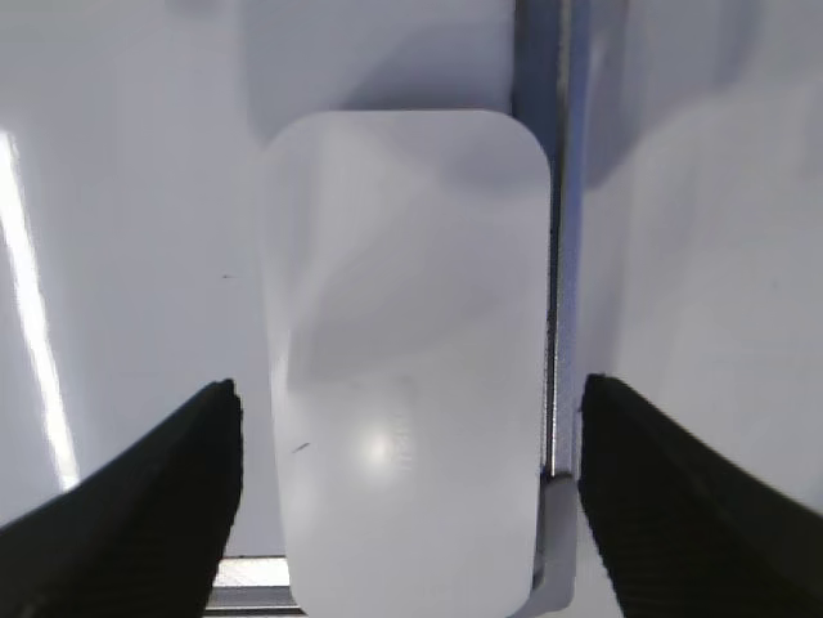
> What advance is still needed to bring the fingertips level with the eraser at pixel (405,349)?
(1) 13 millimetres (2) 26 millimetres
2
